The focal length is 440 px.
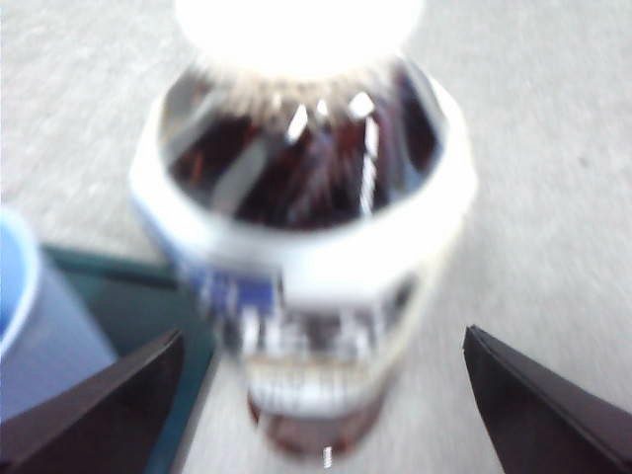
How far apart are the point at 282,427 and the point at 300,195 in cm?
14.4

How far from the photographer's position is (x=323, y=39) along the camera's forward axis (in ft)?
0.250

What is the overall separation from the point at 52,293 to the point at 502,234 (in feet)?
0.762

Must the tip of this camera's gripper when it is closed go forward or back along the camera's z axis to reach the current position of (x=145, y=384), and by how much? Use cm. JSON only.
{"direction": "back", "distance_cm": 2.3}

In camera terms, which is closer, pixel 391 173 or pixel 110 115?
pixel 391 173

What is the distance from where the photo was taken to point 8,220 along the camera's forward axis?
139 millimetres

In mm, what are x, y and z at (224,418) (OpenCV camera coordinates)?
(-47, 87, 213)

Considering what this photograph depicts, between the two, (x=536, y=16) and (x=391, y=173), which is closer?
(x=391, y=173)

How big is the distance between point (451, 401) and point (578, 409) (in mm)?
146

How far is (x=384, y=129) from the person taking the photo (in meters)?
0.062

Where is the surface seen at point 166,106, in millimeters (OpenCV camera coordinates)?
(-26, -21, 73)

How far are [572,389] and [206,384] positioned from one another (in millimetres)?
177

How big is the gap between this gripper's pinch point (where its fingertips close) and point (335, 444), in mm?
93

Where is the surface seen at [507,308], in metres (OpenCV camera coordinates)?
(0.099, 0.039, 0.242)

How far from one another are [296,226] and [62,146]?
0.316 metres

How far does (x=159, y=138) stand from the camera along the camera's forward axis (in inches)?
2.79

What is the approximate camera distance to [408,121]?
0.064m

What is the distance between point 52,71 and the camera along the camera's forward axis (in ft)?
1.190

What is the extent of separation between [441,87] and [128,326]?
277 millimetres

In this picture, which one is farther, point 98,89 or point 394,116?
point 98,89

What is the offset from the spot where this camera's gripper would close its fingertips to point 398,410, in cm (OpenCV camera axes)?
(3.5, 5.4, 9.1)

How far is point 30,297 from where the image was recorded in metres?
0.126

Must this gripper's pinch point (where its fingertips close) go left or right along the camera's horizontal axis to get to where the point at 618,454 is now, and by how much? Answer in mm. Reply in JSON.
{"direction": "right", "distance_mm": 44}

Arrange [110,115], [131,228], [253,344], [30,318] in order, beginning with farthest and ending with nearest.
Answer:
[110,115], [131,228], [30,318], [253,344]

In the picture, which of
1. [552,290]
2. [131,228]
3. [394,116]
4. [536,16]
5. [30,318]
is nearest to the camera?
[394,116]

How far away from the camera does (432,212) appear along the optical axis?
0.069 meters

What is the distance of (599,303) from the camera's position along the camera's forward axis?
0.243 meters
